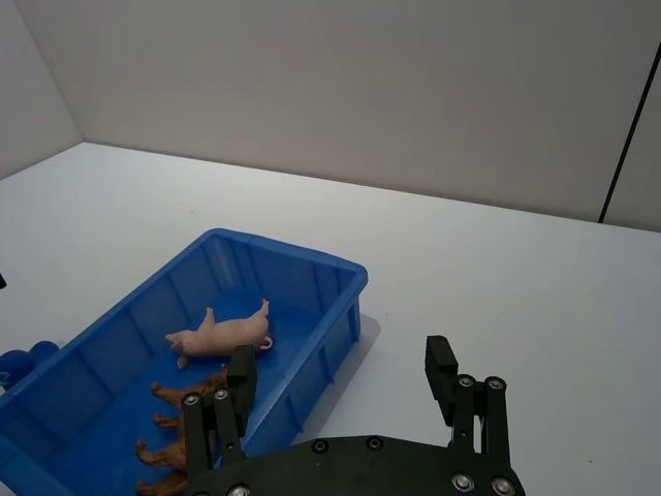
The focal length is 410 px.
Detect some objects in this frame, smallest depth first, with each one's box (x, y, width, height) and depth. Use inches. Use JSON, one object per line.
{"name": "brown animal figurine", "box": [135, 367, 91, 129], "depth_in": 10.7}
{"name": "blue plastic bin", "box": [0, 229, 368, 267], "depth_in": 12.4}
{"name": "pink pig figurine", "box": [165, 300, 108, 69], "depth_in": 13.8}
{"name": "blue round object", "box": [29, 341, 30, 24], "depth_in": 14.5}

